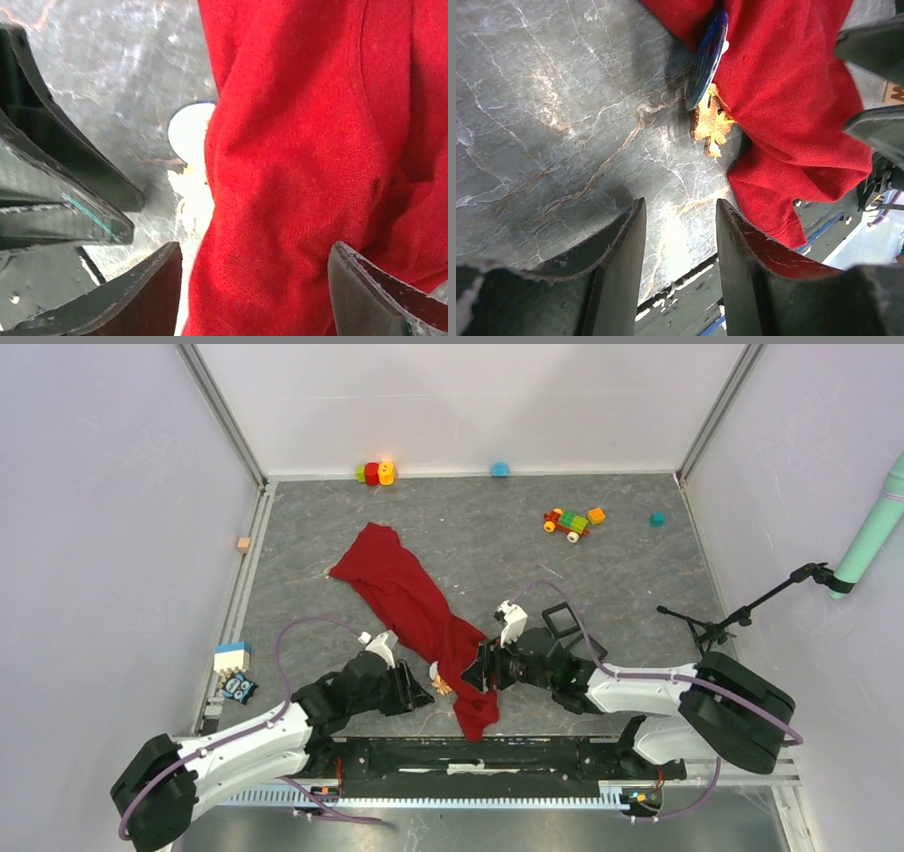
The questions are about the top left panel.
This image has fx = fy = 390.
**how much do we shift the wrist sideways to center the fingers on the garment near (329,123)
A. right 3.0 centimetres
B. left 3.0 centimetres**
A.

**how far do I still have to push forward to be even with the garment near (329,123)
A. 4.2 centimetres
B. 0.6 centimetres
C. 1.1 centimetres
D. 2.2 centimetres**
A.

